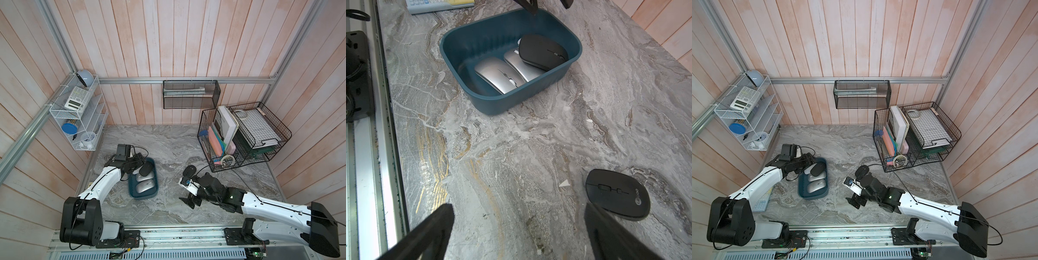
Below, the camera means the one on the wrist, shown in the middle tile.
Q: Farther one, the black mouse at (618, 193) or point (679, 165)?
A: Point (679, 165), I'd say.
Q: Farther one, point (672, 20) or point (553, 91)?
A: Point (672, 20), I'd say.
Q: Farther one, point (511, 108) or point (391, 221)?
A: Point (511, 108), I'd say.
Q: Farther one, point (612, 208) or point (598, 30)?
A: Point (598, 30), I'd say.
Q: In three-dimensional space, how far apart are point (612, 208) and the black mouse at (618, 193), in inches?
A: Somewhere around 0.9 in.
